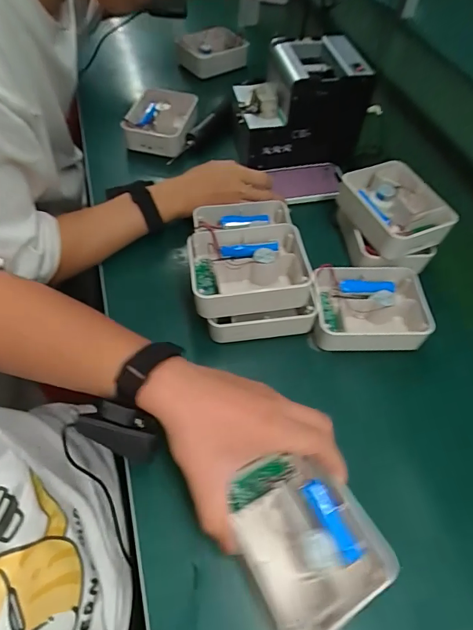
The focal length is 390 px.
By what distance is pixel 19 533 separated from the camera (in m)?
0.309

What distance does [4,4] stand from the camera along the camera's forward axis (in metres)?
0.350

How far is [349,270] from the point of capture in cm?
48.8

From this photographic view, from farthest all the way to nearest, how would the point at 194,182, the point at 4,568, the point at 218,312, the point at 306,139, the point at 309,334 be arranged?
the point at 306,139
the point at 194,182
the point at 309,334
the point at 218,312
the point at 4,568

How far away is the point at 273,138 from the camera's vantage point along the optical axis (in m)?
0.594

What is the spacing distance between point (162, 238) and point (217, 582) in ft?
1.325

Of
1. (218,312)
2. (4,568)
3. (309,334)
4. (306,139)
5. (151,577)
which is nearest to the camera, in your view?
(4,568)

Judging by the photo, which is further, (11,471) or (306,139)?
(306,139)

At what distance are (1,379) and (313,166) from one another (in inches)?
22.62

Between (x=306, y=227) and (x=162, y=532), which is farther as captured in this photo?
(x=306, y=227)

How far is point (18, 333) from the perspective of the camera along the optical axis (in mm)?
355

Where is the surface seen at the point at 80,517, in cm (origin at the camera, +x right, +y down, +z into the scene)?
(-15.2, 19.8, 38.2)

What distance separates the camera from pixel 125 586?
0.392 m

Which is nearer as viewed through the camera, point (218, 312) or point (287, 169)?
point (218, 312)

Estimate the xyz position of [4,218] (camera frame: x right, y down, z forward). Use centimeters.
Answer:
(-23.3, -9.7, 39.3)

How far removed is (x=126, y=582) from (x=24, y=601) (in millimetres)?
119

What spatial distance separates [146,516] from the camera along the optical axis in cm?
35.5

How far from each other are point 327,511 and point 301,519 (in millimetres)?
25

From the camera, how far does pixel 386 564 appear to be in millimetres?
312

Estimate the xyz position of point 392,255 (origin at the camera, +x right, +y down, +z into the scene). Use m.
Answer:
(0.193, -0.075, 0.485)

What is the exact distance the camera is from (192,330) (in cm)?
63.9

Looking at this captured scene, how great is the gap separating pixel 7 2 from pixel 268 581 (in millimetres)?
547

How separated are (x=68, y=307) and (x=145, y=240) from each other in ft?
0.630
